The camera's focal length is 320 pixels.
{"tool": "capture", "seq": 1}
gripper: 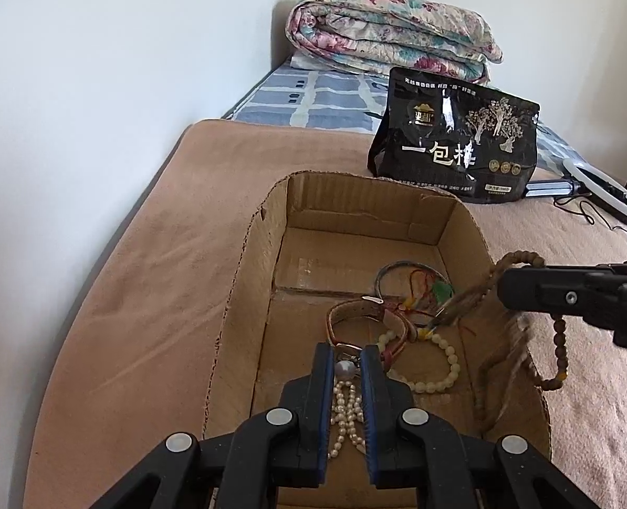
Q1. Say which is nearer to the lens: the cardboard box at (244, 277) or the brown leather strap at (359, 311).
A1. The cardboard box

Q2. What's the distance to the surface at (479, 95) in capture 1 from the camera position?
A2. 0.33 m

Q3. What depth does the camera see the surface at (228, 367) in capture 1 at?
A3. 0.16 m

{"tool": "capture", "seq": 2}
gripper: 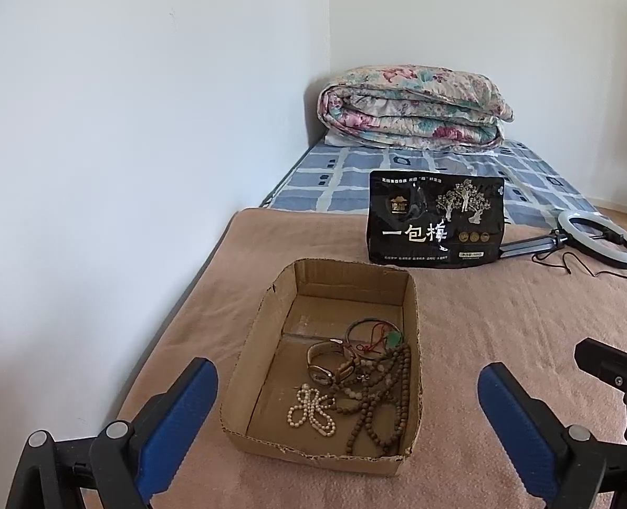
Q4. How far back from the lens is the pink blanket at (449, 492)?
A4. 0.22 m

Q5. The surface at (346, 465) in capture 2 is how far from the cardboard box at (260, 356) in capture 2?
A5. 0.16 m

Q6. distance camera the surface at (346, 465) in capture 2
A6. 0.23 m

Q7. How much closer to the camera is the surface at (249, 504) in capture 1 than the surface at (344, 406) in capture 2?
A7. 0.26 m

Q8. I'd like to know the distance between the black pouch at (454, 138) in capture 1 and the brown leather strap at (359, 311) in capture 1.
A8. 0.26 m

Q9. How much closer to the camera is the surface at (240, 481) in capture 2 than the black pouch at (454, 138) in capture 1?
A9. 0.10 m

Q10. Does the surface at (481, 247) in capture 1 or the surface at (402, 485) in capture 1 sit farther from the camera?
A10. The surface at (481, 247) in capture 1

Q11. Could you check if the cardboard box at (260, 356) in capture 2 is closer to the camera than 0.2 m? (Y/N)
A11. N

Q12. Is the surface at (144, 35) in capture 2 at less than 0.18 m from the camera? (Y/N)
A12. N

